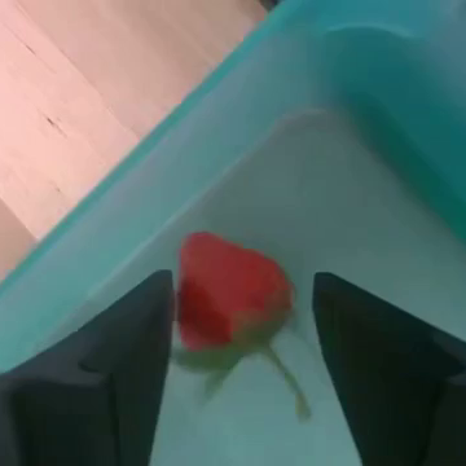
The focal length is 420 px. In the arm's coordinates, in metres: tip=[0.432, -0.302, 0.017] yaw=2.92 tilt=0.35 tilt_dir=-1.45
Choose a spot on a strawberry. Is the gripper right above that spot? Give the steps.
Strawberry: pixel (234, 302)
Going straight down, the gripper lands at: (242, 294)
Offset right in the picture ≈ -0.002 m
Offset up in the picture ≈ -0.002 m
Picture right, in the arm's axes = (cos(yaw), sin(yaw)) = (cos(2.92), sin(2.92)) = (-0.976, 0.220)
Picture up, in the arm's axes = (-sin(yaw), cos(yaw)) = (-0.220, -0.976)
Move = offset right × picture right + offset up × picture up = -0.002 × (-0.976, 0.220) + (-0.002) × (-0.220, -0.976) = (0.002, 0.002) m
Target = tip + move = (0.432, -0.302) + (0.002, 0.002) = (0.434, -0.300) m
Distance to move = √(0.002² + 0.002²) = 0.003 m
Lined up (within 0.02 m)? 0.003 < 0.02, so yes
